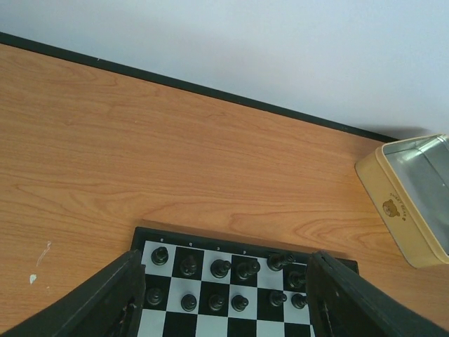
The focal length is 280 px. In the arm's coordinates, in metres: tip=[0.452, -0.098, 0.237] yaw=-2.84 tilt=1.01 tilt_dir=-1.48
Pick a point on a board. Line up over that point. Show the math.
Board: pixel (165, 319)
Where the gripper would land: (160, 310)
Error right in the picture ≈ 0.006 m
Error up in the picture ≈ -0.008 m
Picture right, in the arm's axes = (cos(yaw), sin(yaw)) = (cos(-2.84), sin(-2.84)) = (-0.955, -0.297)
Picture up, in the arm's axes = (-sin(yaw), cos(yaw)) = (0.297, -0.955)
Move = error right × picture right + error up × picture up = 0.006 × (-0.955, -0.297) + (-0.008) × (0.297, -0.955) = (-0.008, 0.006) m
Goal = tip + move = (0.452, -0.098) + (-0.008, 0.006) = (0.444, -0.092) m
Length of the move = √((-0.008)² + 0.006²) = 0.010 m
Lined up to begin with (within 0.02 m)? 0.010 < 0.02, so yes
